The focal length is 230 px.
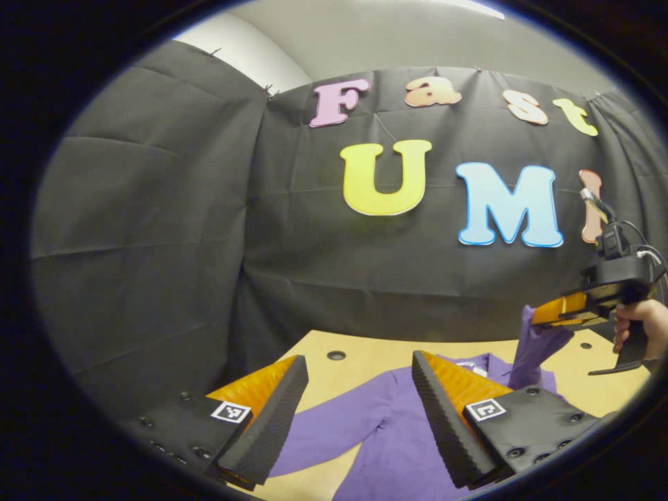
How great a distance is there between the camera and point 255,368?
1.000 meters

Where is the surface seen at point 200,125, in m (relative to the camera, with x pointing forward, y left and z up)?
(0.653, 0.573, 0.581)

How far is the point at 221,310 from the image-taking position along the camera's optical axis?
87.1 centimetres

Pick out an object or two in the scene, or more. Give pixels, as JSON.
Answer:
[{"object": "wooden table", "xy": [579, 357]}, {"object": "purple collared shirt", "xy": [388, 431]}]

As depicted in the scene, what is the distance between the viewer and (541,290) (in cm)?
48.8

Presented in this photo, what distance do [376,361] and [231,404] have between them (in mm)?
575

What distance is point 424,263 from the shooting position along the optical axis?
2.136ft

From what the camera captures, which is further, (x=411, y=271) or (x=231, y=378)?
(x=231, y=378)

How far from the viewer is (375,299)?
732 millimetres

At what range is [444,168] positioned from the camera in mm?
584

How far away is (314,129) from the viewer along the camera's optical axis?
78.8 centimetres

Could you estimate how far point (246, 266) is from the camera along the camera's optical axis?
3.136 feet

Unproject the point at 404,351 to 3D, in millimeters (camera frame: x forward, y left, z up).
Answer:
(594, -210, -352)

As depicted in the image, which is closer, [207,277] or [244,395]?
[244,395]

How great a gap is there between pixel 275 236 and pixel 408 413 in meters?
0.801

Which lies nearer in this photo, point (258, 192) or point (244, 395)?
point (244, 395)

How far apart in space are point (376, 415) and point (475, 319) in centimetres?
50.3

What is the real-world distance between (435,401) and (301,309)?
82.7 centimetres
